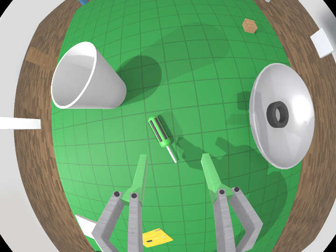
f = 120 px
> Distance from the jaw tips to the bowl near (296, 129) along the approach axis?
Approximately 3.3 centimetres
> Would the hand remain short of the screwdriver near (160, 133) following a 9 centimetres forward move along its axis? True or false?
False
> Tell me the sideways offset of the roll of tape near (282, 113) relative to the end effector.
Right: 22.0 centimetres
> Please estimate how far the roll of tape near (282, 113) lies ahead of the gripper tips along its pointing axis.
Approximately 6.0 centimetres
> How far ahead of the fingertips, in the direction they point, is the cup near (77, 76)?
Approximately 7.9 centimetres
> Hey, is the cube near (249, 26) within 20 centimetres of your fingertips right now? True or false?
False
